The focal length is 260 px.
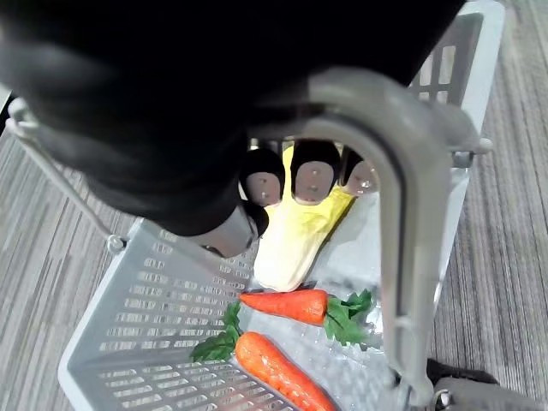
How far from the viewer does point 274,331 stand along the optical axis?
1.227 feet

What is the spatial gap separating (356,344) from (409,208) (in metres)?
0.324

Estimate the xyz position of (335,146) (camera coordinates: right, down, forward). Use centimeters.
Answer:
(2.7, -2.7, 10.3)

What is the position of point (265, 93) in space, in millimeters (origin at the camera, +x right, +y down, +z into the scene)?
(0, -27, 58)

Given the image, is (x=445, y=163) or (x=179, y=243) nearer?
(x=445, y=163)

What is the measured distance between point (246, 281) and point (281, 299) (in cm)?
7.6

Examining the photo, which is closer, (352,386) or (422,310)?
(422,310)

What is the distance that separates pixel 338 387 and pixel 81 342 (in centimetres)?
29.5

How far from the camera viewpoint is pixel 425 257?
63 mm

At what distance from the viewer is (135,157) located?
57mm

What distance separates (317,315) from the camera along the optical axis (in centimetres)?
32.9

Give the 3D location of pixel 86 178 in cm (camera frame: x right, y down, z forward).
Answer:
(-4.4, -0.9, 6.3)

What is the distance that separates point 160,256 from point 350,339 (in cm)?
25.0

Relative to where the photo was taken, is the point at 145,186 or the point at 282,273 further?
the point at 282,273

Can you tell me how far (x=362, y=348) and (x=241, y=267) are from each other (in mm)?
194

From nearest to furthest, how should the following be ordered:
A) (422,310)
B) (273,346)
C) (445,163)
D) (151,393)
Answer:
(445,163) < (422,310) < (151,393) < (273,346)

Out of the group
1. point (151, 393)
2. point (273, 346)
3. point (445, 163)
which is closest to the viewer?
point (445, 163)

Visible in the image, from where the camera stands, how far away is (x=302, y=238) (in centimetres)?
35.6

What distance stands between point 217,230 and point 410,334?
0.070 meters

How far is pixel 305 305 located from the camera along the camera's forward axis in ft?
1.108

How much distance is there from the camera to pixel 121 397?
9.45 inches

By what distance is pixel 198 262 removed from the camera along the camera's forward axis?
13.38 inches

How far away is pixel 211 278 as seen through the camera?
36.1 centimetres
